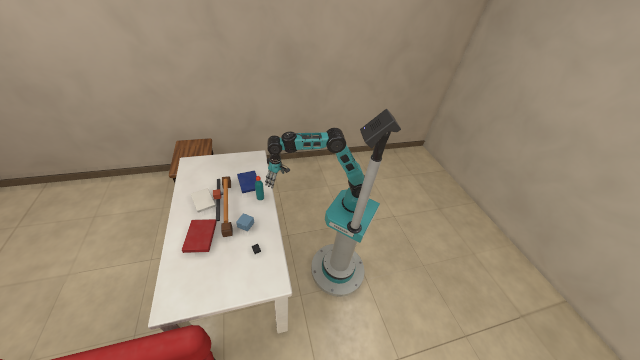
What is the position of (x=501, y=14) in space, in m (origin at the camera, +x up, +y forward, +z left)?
(1.660, 2.488, -1.820)

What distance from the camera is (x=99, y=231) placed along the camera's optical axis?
2.315 m

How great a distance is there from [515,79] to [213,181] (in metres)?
2.958

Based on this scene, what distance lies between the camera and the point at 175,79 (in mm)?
2327

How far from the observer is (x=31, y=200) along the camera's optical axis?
249.0cm

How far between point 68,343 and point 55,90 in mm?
2021

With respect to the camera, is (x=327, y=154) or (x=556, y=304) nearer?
(x=556, y=304)

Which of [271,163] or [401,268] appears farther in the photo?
[401,268]

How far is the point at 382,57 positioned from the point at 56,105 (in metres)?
3.155

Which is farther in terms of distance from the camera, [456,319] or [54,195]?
[54,195]

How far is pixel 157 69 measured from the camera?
223.4 centimetres

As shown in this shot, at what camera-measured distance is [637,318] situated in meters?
1.820

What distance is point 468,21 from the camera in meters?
2.698

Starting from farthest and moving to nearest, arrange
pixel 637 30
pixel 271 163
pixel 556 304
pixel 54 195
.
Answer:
pixel 54 195 → pixel 556 304 → pixel 637 30 → pixel 271 163

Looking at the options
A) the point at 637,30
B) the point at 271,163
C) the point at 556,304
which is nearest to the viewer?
the point at 271,163

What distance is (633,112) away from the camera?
67.65 inches

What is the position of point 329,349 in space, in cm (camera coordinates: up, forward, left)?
(-123.5, 180.8, -6.9)

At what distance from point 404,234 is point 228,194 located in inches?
71.28

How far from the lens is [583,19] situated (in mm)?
1907

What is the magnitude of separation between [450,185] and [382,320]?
2.036 meters

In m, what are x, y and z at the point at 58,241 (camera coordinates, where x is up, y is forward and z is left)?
(-0.548, 2.209, 2.328)

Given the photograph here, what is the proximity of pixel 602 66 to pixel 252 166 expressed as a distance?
2761 mm

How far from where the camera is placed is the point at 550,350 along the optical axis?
1.938 meters
